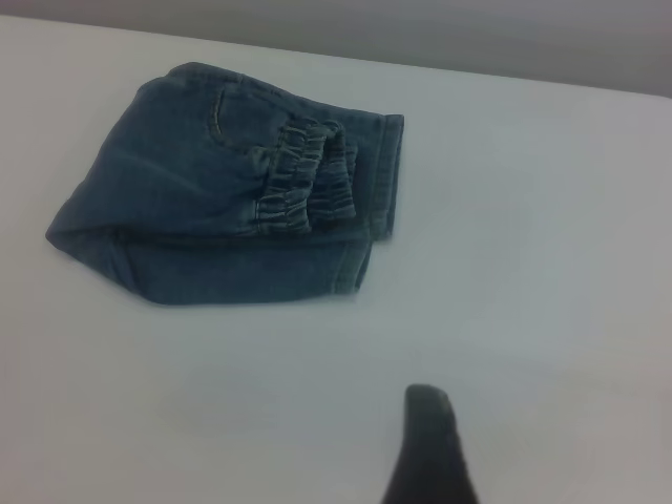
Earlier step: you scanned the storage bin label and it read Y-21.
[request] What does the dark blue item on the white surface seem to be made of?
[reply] It seems to be made of denim fabric.
[request] How far does the camera sit from the pants seen at [189, 210]?
[reply] 54.8 centimetres.
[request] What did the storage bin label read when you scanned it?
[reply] Y-21
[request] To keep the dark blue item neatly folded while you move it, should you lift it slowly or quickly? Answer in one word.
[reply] Slowly
[request] I want to know how far the pants seen at [189, 210] is from the point at [35, 335].
[reply] 15.7 centimetres.
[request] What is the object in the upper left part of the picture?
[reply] A folded pair of pants
[request] I'd like to know which is nearer the camera: the point at [516, 129] or the point at [565, 356].
[reply] The point at [565, 356].
